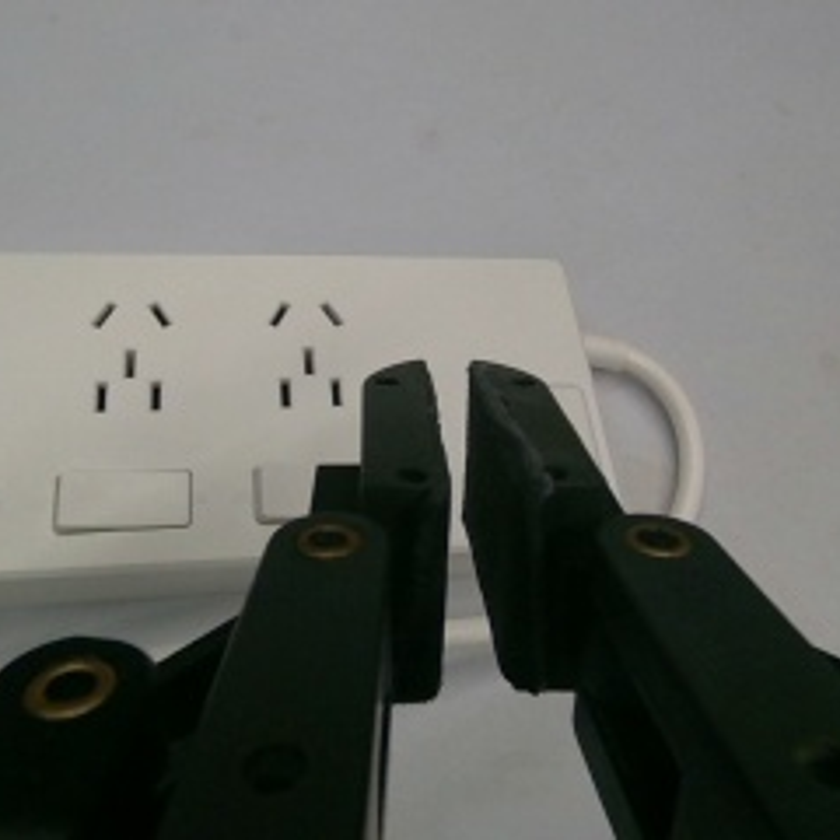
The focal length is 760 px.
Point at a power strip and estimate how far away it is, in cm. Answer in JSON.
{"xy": [1, 428], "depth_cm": 17.6}
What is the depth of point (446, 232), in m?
0.251
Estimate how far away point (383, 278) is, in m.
0.210
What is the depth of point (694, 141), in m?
0.286
